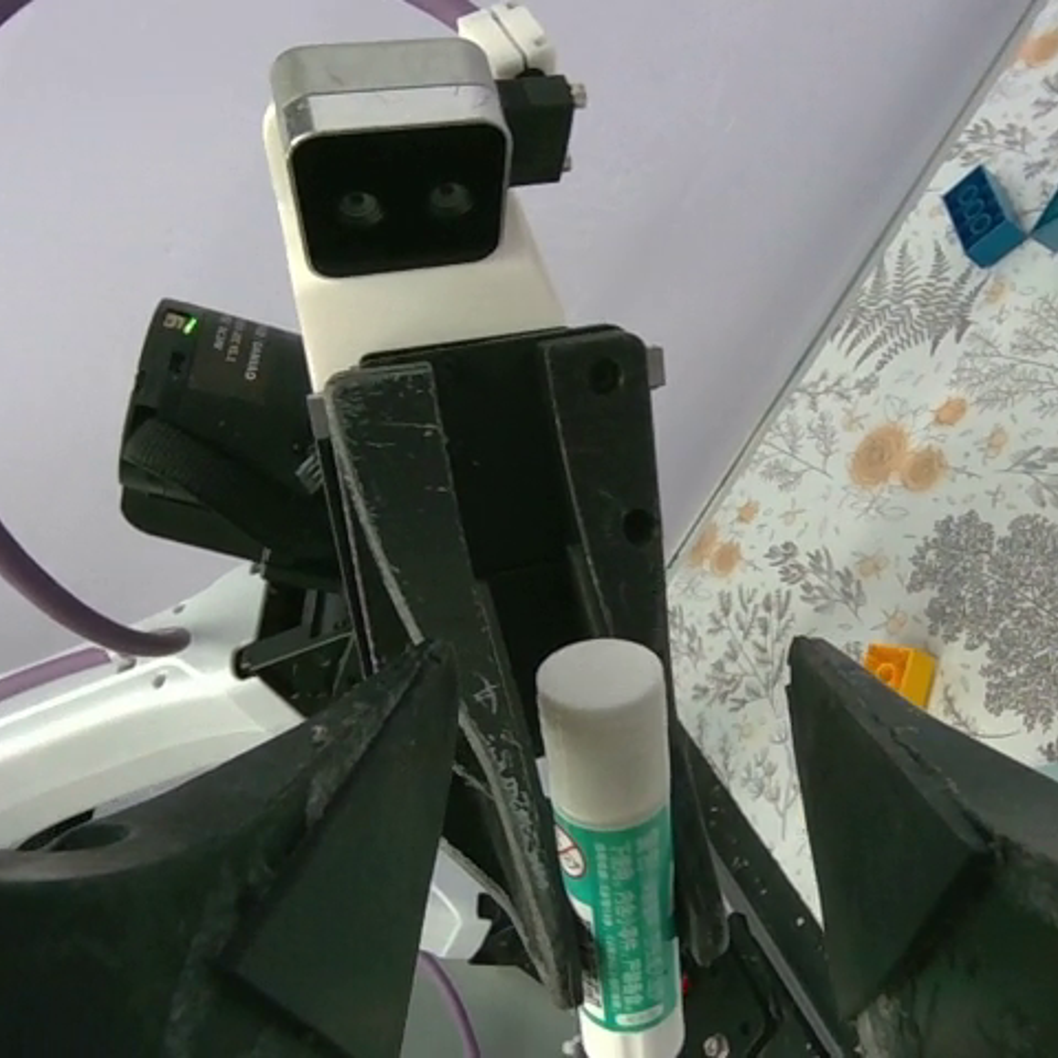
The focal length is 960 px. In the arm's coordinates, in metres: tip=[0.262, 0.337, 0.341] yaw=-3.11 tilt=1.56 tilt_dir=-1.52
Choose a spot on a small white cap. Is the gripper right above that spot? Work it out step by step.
Small white cap: at (600, 677)
Going straight down, the gripper lands at: (621, 656)
Offset right in the picture ≈ 0.000 m
Offset up in the picture ≈ -0.005 m
Picture right, in the arm's axes = (cos(yaw), sin(yaw)) = (cos(-3.11), sin(-3.11)) = (-1.000, -0.032)
Picture up, in the arm's axes = (-sin(yaw), cos(yaw)) = (0.032, -1.000)
Move = offset right * picture right + offset up * picture up = 0.000 * (-1.000, -0.032) + (-0.005) * (0.032, -1.000) = (0.000, 0.005) m
Target = tip + move = (0.262, 0.337) + (0.000, 0.005) = (0.262, 0.342) m
Length of the move = sqrt(0.000^2 + 0.005^2) = 0.005 m
Lined up (within 0.02 m)? 0.005 < 0.02, so yes
